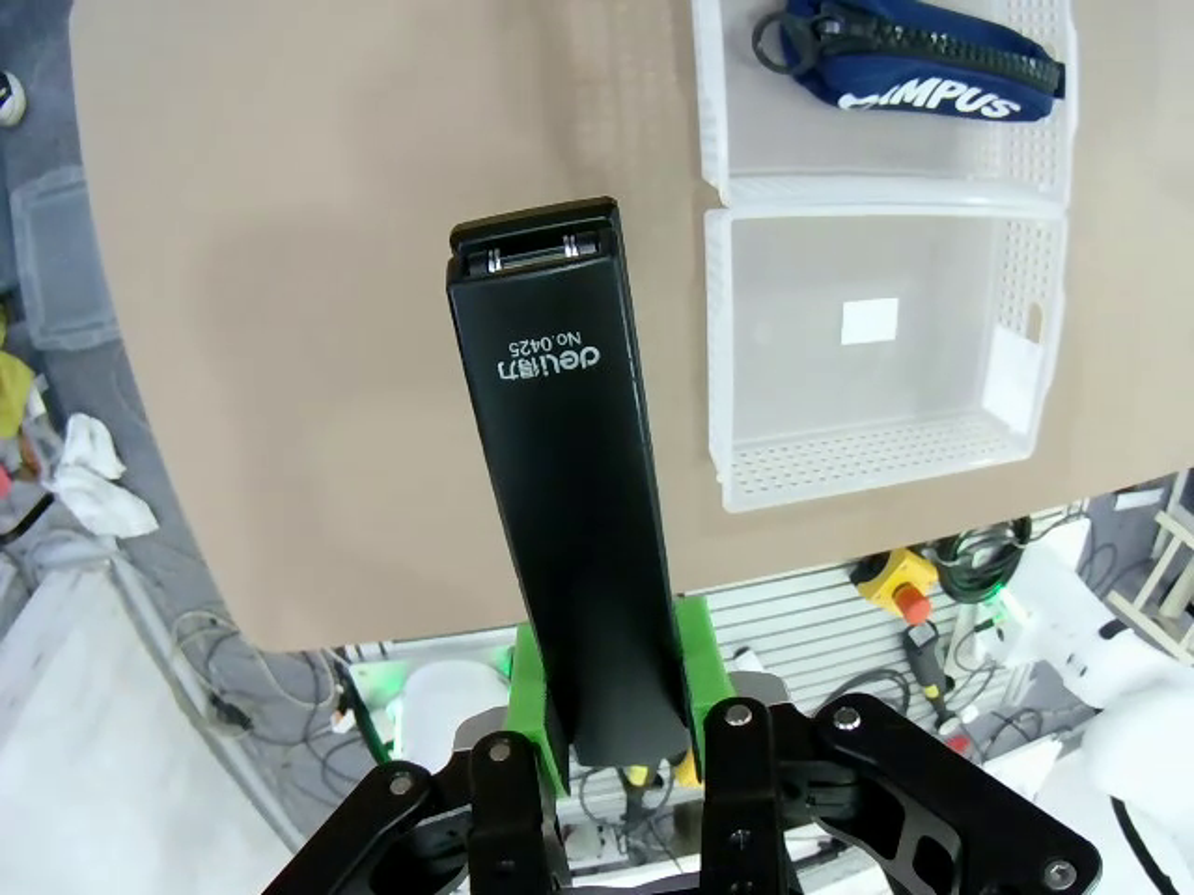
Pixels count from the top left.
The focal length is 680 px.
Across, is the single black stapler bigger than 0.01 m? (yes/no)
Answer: Yes
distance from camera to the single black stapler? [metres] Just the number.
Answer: 0.112
